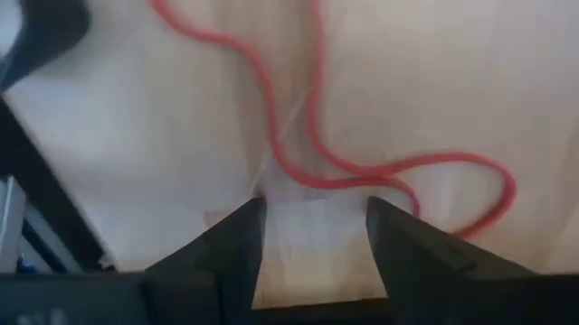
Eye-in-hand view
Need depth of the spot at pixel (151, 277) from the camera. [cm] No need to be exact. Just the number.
3
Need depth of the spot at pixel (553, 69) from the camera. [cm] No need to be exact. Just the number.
8
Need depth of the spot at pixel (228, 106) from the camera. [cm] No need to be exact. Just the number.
8
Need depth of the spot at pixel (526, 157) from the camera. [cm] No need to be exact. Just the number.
9
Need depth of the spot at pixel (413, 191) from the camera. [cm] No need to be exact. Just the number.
10
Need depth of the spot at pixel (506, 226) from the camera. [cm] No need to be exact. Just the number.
11
